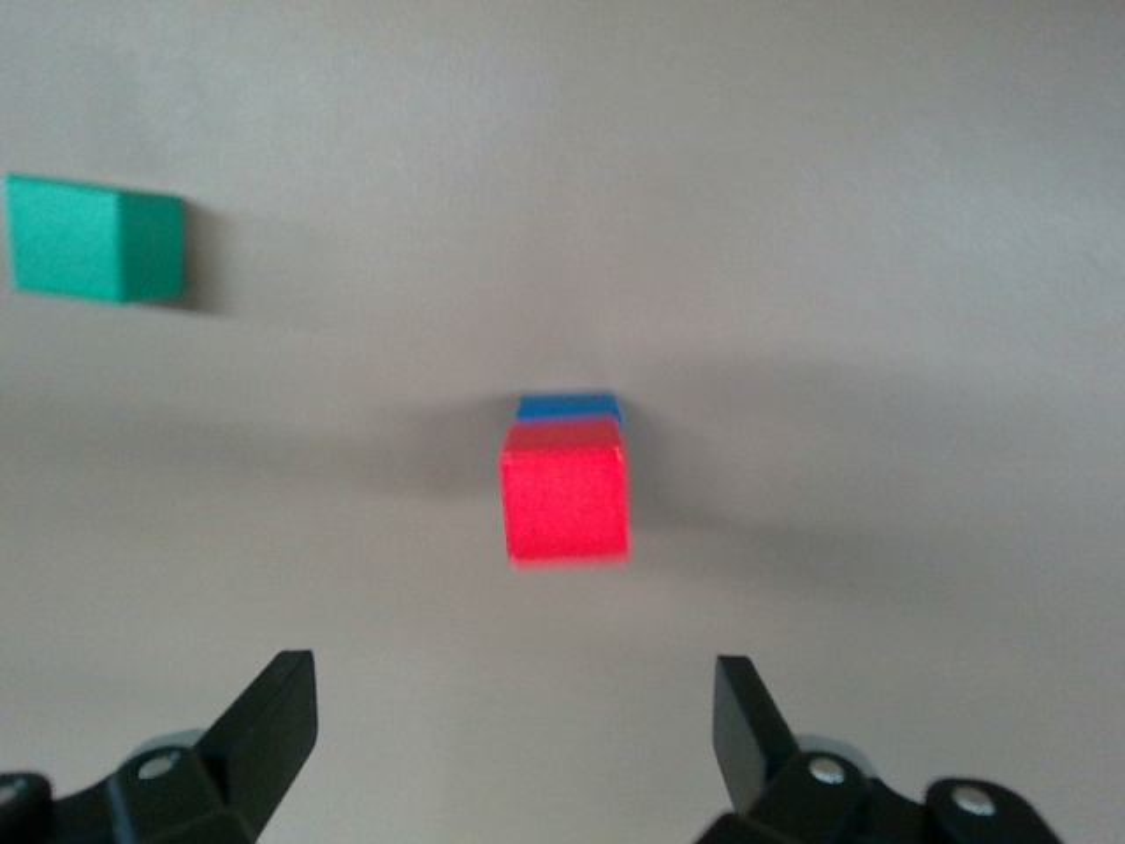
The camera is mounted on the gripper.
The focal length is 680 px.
Q: width of the red block at (566, 500), in cm? Just the number.
A: 5.1
Q: Which is farther away in this picture, the red block at (566, 500) or the blue cube at (570, 407)?
A: blue cube
